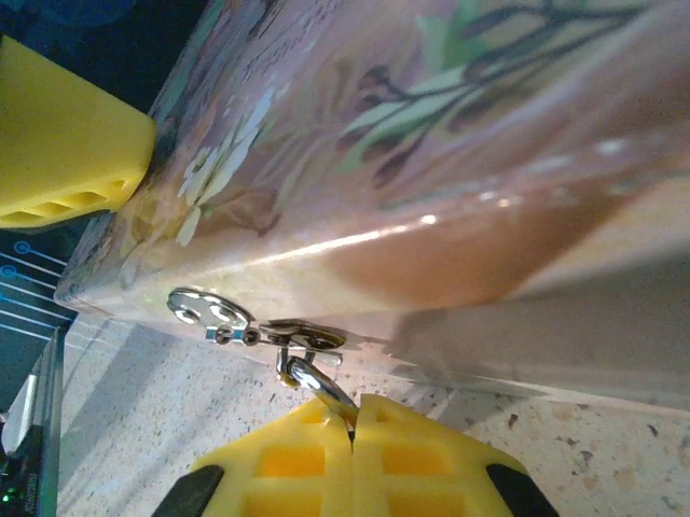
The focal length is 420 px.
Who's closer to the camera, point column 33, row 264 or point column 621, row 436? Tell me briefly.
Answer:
Going with point column 621, row 436.
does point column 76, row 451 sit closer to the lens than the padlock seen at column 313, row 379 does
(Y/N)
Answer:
N
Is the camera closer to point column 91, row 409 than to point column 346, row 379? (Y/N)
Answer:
N
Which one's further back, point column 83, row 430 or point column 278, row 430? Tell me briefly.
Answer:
Point column 83, row 430 is more distant.
